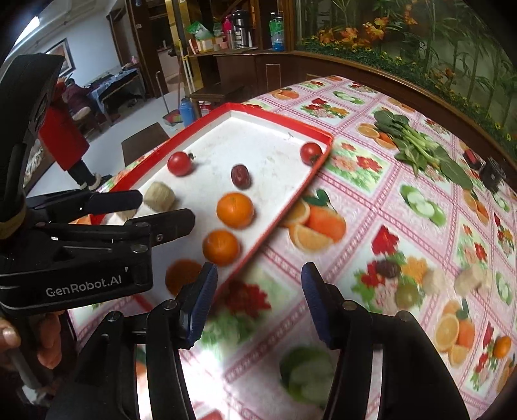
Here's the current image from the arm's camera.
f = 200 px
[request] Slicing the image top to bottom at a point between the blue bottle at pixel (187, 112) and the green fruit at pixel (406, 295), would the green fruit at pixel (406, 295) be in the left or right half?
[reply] right
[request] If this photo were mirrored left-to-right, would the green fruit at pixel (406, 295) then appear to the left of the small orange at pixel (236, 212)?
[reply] yes
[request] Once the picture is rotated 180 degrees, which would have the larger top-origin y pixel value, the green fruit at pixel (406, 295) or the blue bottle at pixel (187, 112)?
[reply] the blue bottle
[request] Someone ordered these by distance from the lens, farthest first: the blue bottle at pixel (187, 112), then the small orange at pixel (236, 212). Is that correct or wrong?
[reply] correct
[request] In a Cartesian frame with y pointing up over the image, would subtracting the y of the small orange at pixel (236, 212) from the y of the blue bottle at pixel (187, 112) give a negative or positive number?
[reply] positive
